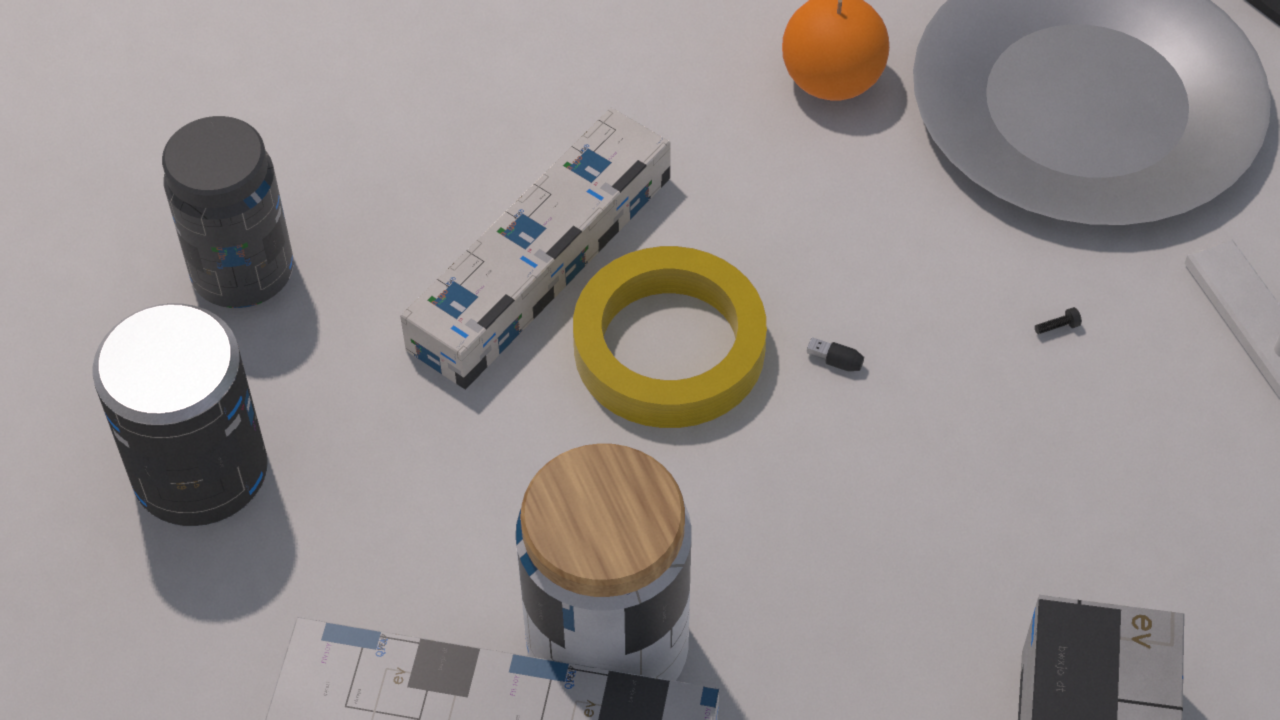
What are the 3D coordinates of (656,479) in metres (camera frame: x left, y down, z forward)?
(-0.008, 0.056, 1.068)

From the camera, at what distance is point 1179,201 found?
1315 mm

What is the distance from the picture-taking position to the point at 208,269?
4.133 ft

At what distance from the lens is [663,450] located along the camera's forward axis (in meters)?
1.239

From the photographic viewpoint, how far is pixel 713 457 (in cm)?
123.6

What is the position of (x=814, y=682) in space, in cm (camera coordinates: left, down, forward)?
(-9.0, 16.5, 116.0)

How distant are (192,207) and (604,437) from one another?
25.6cm

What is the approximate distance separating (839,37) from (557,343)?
25.0 cm

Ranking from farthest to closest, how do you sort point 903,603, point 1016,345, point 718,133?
1. point 718,133
2. point 1016,345
3. point 903,603

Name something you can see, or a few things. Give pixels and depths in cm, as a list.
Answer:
- bolt [1060, 321]: 127.7 cm
- jar [227, 211]: 121.9 cm

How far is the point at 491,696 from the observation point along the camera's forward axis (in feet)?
3.573

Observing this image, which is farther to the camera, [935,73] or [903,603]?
[935,73]

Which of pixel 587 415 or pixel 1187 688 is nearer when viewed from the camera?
pixel 1187 688

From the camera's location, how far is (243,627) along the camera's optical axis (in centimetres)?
117.9

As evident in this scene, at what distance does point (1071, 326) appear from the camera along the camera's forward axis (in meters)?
1.281

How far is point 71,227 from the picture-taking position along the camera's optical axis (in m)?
1.328

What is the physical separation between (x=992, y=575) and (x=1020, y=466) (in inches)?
2.78

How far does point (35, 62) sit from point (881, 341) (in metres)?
0.554
